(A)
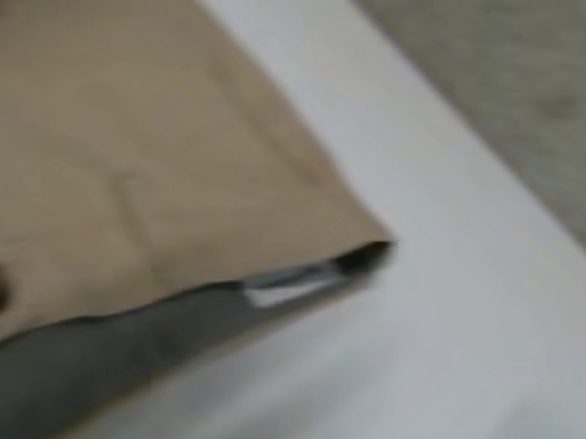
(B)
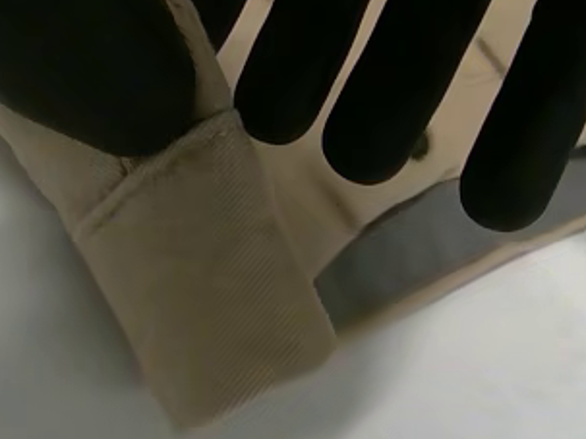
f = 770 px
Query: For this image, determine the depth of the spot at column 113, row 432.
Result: Approximately 0.16 m.
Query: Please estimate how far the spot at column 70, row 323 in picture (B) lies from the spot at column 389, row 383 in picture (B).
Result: ~0.08 m
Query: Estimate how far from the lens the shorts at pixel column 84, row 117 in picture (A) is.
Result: Approximately 0.33 m.
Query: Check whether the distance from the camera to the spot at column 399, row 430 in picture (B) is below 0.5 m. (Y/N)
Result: Y
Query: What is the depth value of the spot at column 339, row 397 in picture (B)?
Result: Somewhere near 0.19 m.
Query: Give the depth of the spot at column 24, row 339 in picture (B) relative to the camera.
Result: Roughly 0.17 m from the viewpoint.
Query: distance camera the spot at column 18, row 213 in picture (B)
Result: It's roughly 0.18 m from the lens.
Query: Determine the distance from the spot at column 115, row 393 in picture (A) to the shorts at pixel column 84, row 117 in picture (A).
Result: Looks like 0.13 m.
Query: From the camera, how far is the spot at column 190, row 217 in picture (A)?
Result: 0.32 m or so.
